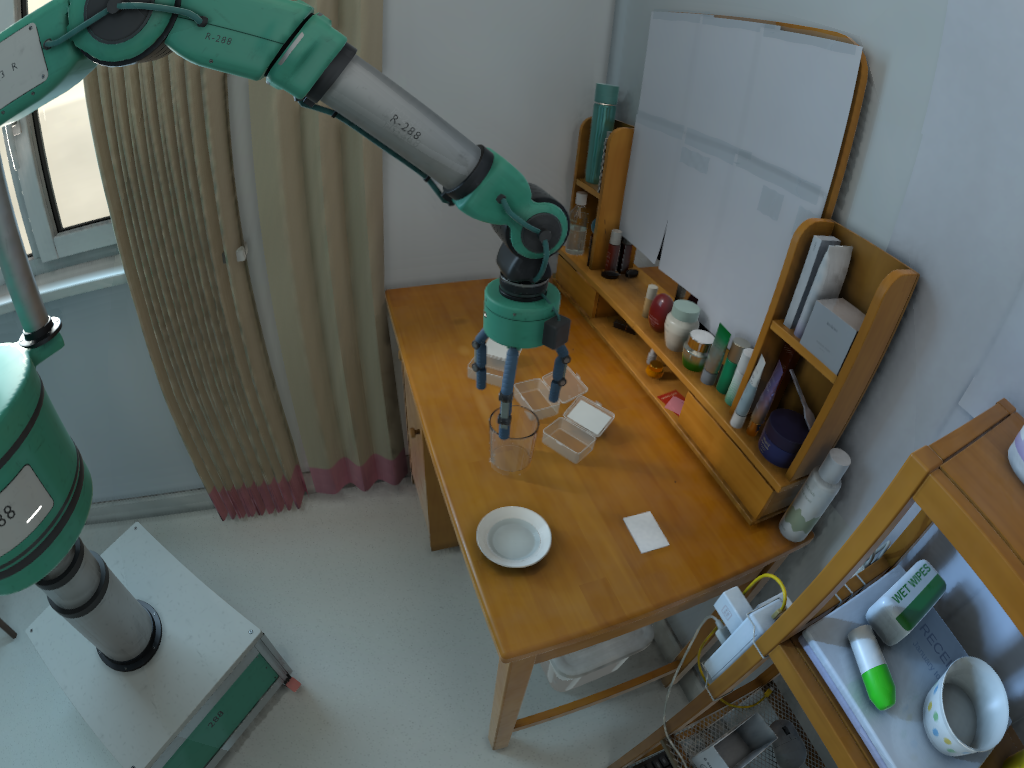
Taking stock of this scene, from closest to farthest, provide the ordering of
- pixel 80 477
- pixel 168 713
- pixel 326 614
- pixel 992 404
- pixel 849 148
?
pixel 992 404 < pixel 849 148 < pixel 80 477 < pixel 168 713 < pixel 326 614

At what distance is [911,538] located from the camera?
0.519 metres

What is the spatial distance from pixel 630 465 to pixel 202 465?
1.272 metres

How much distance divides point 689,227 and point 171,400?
53.44 inches

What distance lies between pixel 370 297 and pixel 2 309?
1.053 meters

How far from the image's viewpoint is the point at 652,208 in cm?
104.3

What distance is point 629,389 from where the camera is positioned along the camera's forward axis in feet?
3.436

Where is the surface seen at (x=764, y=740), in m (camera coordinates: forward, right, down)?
(0.676, 0.444, 0.627)

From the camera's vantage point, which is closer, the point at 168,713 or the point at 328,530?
the point at 168,713

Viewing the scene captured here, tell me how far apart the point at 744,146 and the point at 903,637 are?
770 millimetres

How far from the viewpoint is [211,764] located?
2.798 feet

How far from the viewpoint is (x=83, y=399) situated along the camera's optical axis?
1.167 m

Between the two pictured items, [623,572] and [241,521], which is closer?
[623,572]

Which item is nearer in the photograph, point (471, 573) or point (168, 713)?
point (471, 573)

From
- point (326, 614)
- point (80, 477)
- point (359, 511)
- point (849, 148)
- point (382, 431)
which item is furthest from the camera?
point (359, 511)

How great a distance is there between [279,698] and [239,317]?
1009 mm

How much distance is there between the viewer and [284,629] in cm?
127.2

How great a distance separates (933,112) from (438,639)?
157.1cm

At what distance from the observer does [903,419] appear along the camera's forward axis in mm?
588

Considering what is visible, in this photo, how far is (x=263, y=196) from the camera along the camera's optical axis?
3.355 ft

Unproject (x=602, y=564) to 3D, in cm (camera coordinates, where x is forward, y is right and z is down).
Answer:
(71.1, 13.2, 26.3)

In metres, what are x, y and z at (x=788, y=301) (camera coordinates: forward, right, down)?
(0.697, 0.420, -0.125)

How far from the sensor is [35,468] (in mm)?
514
